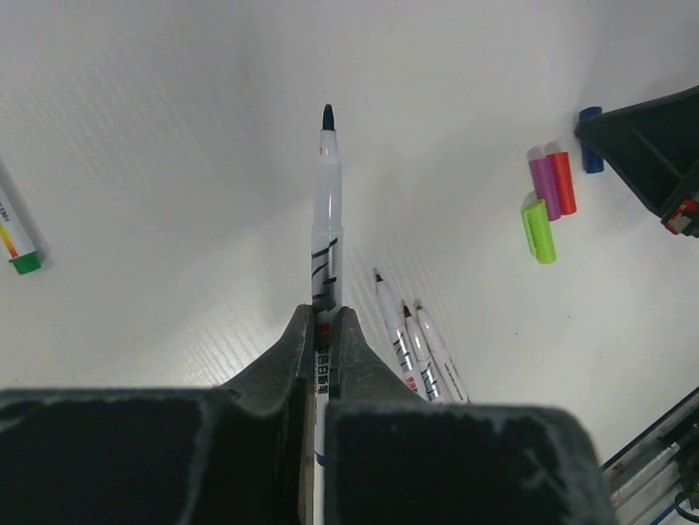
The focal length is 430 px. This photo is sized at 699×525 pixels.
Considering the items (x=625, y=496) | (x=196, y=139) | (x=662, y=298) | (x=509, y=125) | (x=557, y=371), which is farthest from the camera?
(x=625, y=496)

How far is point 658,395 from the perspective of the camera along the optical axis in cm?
35.8

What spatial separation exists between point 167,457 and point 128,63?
201mm

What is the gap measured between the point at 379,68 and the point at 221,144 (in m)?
0.092

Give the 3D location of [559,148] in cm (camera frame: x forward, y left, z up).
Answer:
(27.4, -13.7, 7.6)

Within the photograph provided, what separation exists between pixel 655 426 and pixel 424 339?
0.262 m

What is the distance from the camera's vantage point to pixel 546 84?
26.2 centimetres

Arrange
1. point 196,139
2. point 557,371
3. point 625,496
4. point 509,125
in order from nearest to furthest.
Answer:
point 196,139, point 509,125, point 557,371, point 625,496

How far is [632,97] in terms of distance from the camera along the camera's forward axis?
0.949 feet

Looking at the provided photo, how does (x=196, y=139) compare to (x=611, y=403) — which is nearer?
(x=196, y=139)

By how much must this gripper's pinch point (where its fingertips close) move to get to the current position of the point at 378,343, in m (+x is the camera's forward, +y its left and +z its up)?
(0.103, -0.016, -0.027)

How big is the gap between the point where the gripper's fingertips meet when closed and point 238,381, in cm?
6.9

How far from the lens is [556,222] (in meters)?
0.285

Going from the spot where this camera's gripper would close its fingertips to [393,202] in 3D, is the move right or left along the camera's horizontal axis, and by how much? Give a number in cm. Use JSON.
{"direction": "right", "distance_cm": 2.4}

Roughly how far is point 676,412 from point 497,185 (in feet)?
0.944

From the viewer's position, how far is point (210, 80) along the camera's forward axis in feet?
0.644

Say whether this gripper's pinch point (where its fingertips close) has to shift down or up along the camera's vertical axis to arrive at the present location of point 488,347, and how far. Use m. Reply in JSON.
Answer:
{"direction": "down", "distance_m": 0.035}

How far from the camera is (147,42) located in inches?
7.27

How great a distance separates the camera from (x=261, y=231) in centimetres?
21.7

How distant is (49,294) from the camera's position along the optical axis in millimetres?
188

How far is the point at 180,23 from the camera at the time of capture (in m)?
0.188

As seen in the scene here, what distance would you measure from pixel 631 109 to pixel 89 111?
27.4cm

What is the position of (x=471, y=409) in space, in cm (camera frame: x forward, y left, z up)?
(3.4, -1.0, -1.1)

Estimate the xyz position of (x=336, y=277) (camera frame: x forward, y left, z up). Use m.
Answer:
(0.135, 0.004, -0.004)

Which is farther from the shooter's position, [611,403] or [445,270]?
[611,403]

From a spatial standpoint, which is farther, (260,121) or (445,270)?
(445,270)

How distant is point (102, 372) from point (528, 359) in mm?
261
